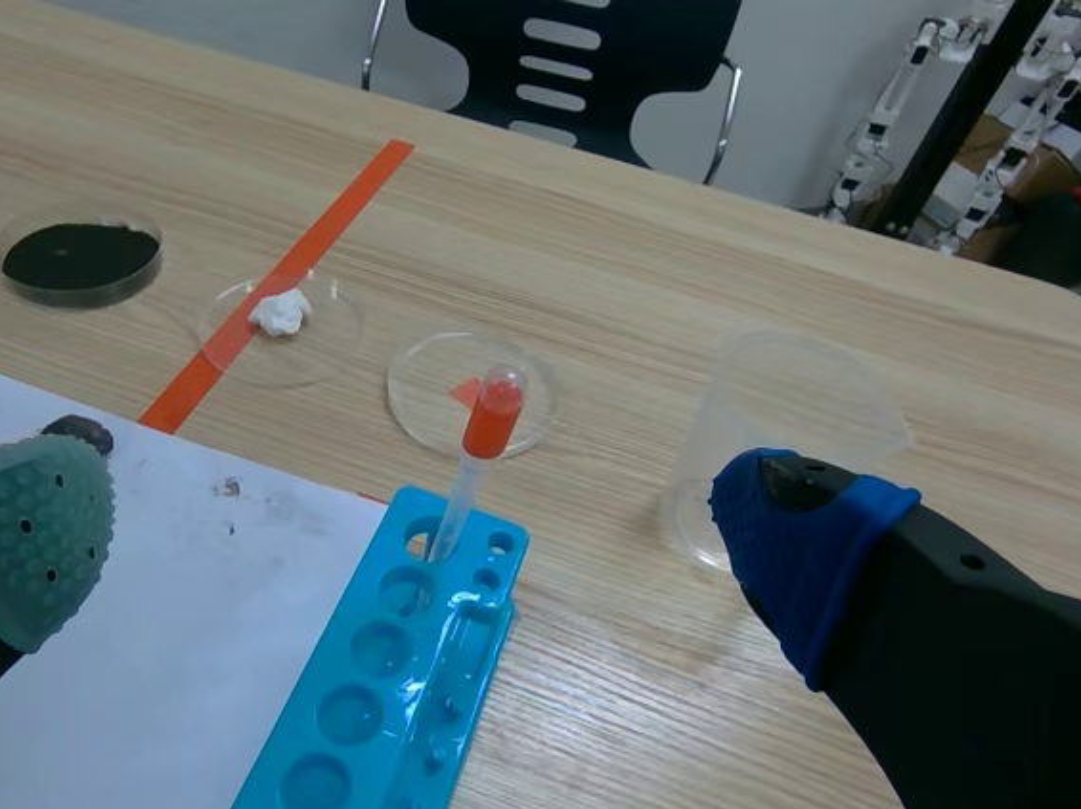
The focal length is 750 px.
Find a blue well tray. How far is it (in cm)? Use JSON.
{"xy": [341, 767], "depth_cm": 23.8}
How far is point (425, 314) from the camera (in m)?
0.44
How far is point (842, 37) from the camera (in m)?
1.53
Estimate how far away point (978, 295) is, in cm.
53.1
